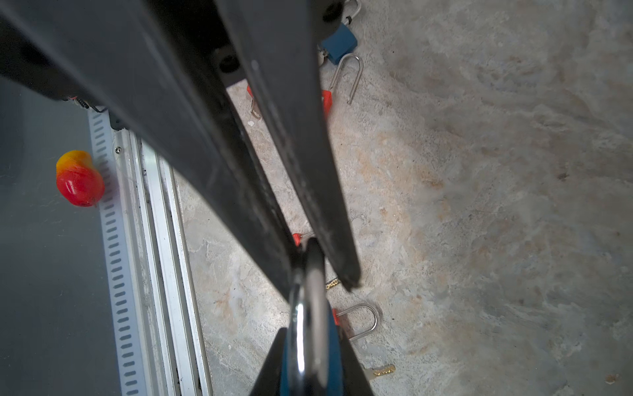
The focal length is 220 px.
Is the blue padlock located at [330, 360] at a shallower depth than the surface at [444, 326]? yes
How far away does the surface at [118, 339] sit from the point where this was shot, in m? The depth is 0.310 m.
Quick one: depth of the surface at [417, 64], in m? Around 0.263 m.
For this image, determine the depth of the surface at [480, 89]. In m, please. That's 0.246 m.
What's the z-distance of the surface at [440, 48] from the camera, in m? I'd say 0.259 m.
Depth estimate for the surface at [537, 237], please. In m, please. Roughly 0.222 m.
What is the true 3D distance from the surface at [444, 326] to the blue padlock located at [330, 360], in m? About 0.229 m apart.
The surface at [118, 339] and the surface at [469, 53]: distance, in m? Just about 0.559 m.
